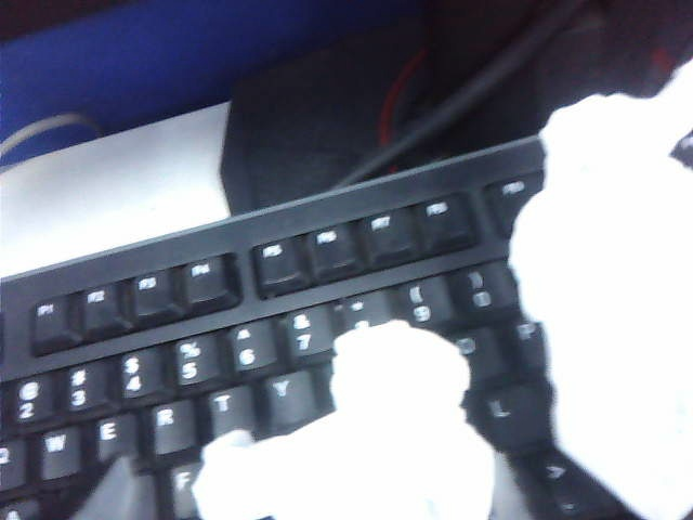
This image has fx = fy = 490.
distance from camera to the surface at x=68, y=390:
15.3cm
camera depth of the surface at x=37, y=47:
22.3cm
camera depth of the surface at x=500, y=178:
15.2cm
distance camera to the surface at x=508, y=408:
12.9cm
the surface at x=657, y=300 depth (from camera):
10.5cm
camera depth of the surface at x=158, y=137:
24.2cm
the surface at x=37, y=47 to the surface at x=657, y=300 straight line:
26.2cm
range to the surface at x=89, y=278:
16.6cm
